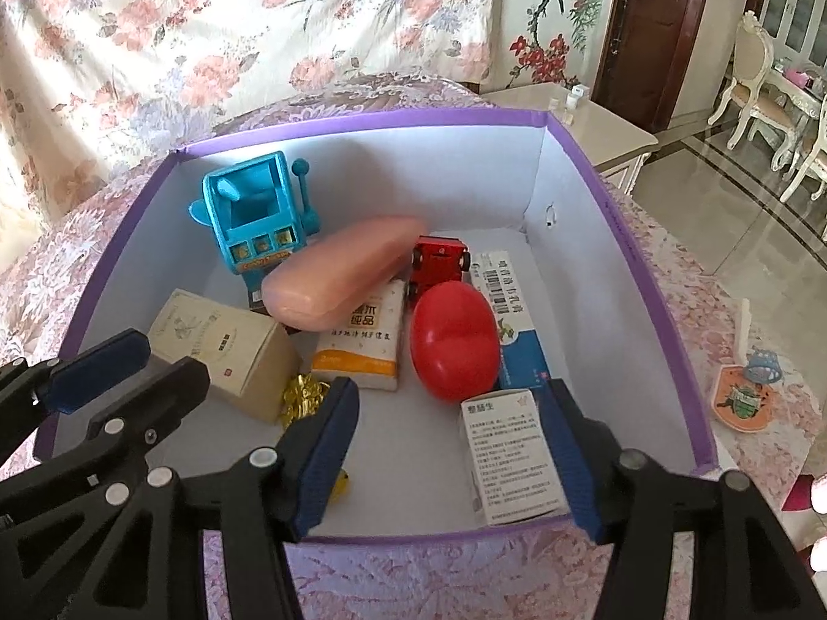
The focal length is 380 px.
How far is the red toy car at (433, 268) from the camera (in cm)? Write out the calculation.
Physical size ≈ 3.7 cm
Opposite edges: (411, 267), (468, 272)
Size in the image = √((468 − 411)² + (272 − 267)²) = 57 px
Depth = focal length × physical size / size in the image = 380 × 3.7 / 57 = 24.7 cm
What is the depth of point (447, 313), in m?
0.196
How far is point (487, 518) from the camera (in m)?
0.151
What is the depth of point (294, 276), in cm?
19.1
